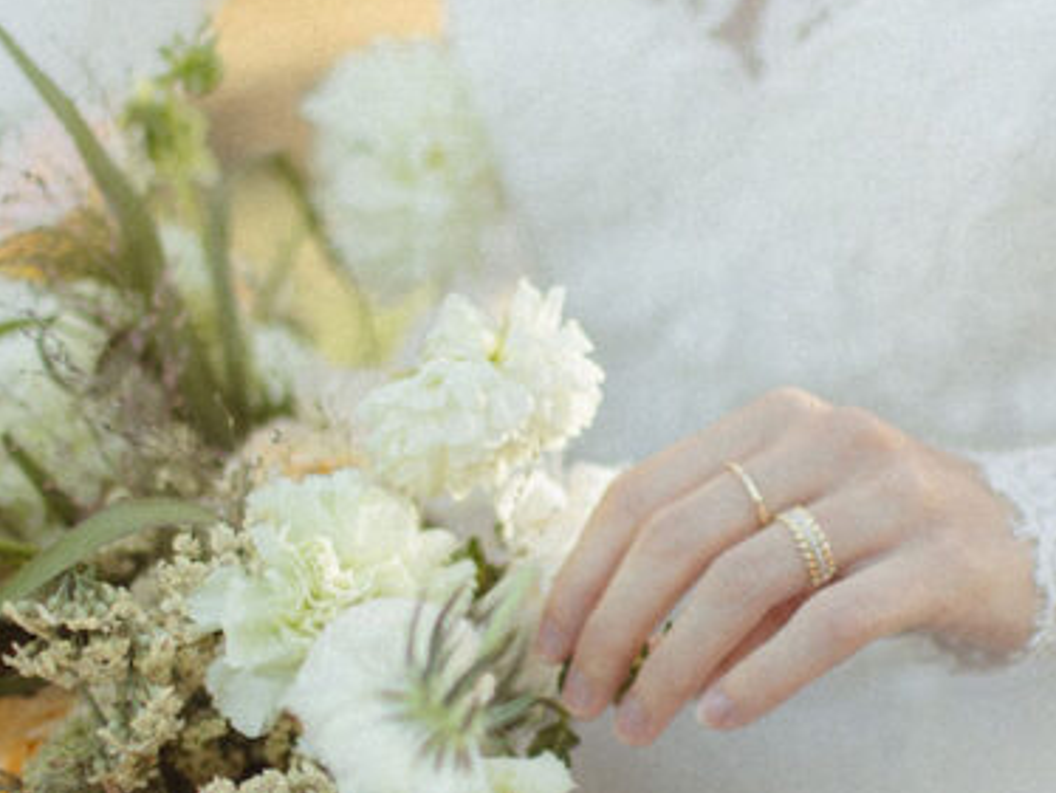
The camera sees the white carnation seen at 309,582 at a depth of 1.08 metres.
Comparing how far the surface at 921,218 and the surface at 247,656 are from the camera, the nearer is the surface at 247,656.
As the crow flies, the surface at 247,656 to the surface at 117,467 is 0.15 metres.
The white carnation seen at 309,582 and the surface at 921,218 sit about 0.35 metres from each other.
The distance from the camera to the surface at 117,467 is 1.21 metres.
